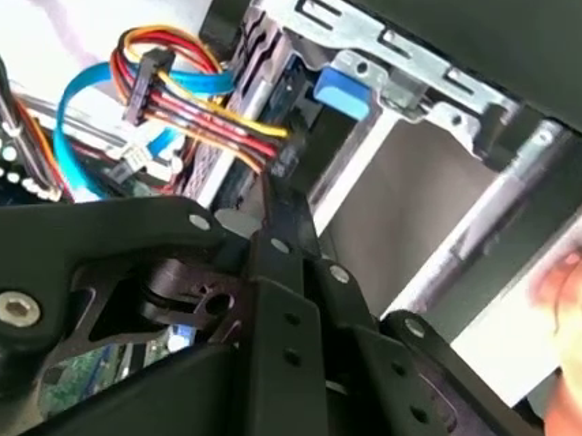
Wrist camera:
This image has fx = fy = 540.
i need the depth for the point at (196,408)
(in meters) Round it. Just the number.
0.07

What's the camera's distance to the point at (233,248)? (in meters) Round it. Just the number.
0.12

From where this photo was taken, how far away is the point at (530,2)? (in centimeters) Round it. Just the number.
14

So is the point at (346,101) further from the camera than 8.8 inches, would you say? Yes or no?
No

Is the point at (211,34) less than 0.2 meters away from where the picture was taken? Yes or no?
Yes

